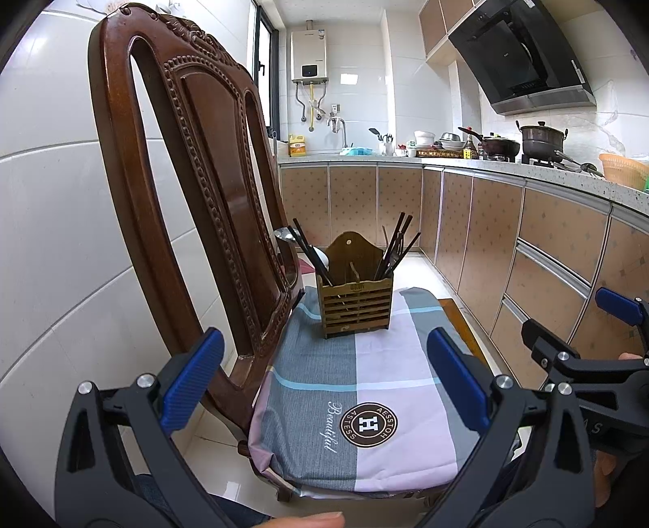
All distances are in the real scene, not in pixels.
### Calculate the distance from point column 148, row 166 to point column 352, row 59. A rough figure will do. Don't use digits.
Two hundred forty-seven centimetres.

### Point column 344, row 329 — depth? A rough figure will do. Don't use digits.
Forty-eight centimetres.

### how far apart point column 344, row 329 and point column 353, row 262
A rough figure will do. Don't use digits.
Thirteen centimetres.

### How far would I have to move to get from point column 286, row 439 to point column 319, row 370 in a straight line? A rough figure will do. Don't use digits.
Fifteen centimetres.

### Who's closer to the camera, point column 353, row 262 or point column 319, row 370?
Point column 319, row 370.

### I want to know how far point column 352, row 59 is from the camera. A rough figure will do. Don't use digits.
One hundred eighty centimetres.

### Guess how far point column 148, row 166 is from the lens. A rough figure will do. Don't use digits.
Sixteen centimetres.

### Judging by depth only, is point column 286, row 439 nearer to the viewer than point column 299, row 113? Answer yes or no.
Yes.

